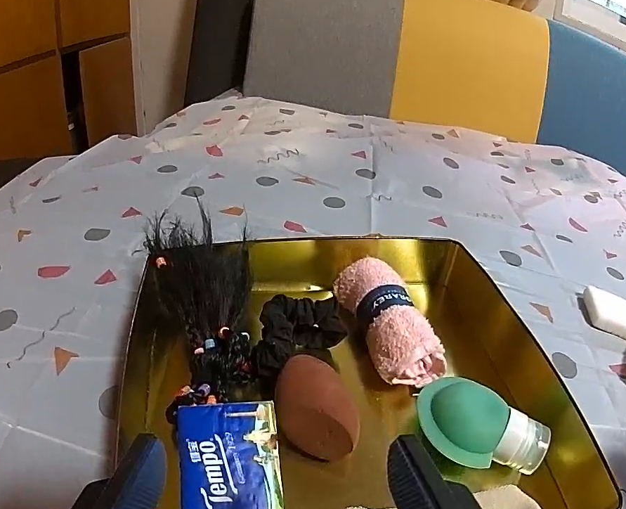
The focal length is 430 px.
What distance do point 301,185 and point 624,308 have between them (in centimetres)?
43.6

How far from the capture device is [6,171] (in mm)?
622

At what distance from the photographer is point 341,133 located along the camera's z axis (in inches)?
30.27

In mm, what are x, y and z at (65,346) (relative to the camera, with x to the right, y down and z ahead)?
(-200, 69, 303)

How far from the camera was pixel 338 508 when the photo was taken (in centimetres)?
22.0

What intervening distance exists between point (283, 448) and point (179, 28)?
1.437m

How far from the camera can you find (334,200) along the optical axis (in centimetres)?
54.9

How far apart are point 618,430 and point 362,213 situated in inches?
14.56

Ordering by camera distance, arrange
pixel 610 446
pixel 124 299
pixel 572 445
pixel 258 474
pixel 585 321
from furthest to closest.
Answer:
pixel 585 321 → pixel 124 299 → pixel 610 446 → pixel 572 445 → pixel 258 474

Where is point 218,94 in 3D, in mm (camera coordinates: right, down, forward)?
(-256, -462, 1153)

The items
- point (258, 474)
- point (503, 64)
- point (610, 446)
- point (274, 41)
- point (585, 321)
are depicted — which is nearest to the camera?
point (258, 474)

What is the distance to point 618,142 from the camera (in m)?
0.920

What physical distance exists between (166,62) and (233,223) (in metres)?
1.179

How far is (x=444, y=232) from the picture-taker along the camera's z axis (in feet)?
1.690

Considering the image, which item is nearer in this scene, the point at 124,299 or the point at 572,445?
the point at 572,445

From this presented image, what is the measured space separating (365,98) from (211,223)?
70.5 cm

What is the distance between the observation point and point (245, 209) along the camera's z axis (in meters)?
0.503

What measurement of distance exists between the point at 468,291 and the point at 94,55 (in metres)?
1.261

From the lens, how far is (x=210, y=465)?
0.640ft

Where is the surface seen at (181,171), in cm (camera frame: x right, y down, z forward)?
(-18.5, -12.2, 59.3)

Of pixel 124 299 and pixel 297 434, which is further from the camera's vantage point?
pixel 124 299

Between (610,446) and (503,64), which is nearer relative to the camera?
(610,446)

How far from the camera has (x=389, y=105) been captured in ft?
3.361
